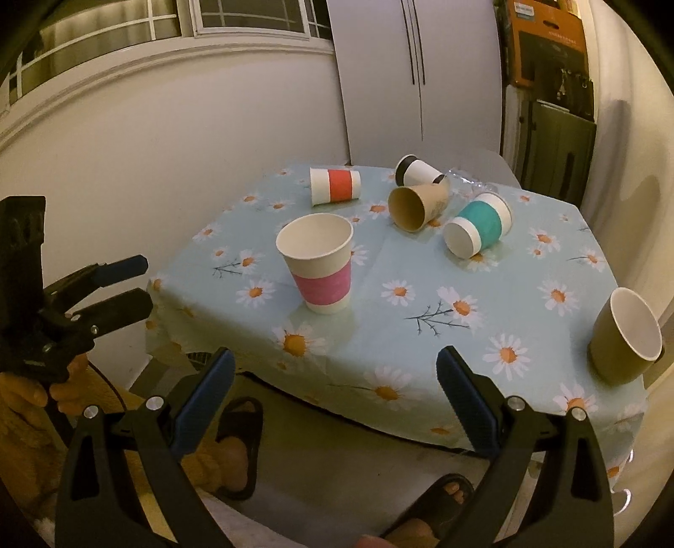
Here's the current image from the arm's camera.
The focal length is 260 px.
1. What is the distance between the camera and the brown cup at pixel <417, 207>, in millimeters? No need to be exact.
About 369 mm from the camera.
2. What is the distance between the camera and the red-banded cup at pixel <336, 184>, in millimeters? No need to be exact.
About 441 mm from the camera.
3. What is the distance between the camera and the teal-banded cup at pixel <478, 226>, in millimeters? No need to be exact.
About 284 mm from the camera.
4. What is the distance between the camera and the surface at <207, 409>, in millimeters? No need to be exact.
About 79 mm from the camera.
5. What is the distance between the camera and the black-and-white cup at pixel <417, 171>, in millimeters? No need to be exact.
About 422 mm from the camera.
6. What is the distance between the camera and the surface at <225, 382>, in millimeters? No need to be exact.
About 97 mm from the camera.
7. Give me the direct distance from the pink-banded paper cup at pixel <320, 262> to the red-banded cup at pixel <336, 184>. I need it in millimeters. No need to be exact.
About 268 mm, straight-line.
